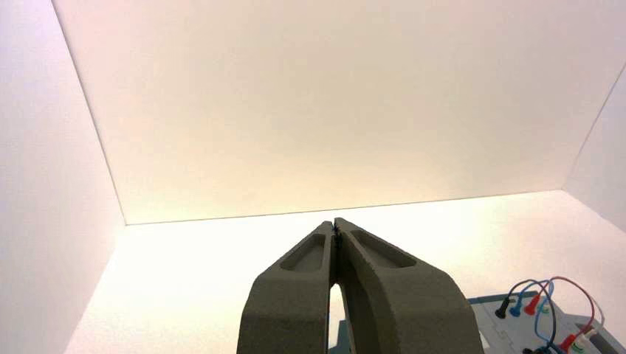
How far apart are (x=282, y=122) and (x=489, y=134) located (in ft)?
1.422

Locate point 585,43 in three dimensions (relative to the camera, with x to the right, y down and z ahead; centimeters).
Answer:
(50.8, -25.2, 59.0)

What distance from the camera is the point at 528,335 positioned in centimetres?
40.5

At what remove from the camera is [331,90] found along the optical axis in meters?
0.563

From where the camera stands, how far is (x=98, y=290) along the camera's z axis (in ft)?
1.682

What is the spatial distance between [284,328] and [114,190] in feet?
2.095

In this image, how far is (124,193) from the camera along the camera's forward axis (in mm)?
608

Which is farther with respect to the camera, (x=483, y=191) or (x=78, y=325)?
(x=483, y=191)

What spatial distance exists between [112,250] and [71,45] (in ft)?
1.133

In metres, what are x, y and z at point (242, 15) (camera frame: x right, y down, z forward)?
(-0.106, -0.247, 0.483)

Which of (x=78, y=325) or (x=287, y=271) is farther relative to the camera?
(x=78, y=325)

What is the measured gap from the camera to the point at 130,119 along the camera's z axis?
21.12 inches

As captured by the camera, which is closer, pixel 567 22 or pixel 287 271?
pixel 287 271

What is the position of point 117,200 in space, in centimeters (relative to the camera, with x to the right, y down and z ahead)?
(-37.0, 4.2, 60.4)

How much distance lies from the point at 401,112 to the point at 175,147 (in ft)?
1.391

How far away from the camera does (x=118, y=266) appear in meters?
0.556

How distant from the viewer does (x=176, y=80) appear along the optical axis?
516 mm

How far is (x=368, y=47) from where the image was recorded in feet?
1.751

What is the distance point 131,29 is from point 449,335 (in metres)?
0.562

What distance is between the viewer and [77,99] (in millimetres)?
489

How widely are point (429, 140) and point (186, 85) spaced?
467 mm

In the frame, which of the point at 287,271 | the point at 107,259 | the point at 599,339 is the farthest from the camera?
the point at 107,259

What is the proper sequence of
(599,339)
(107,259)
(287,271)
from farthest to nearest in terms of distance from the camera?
(107,259)
(599,339)
(287,271)
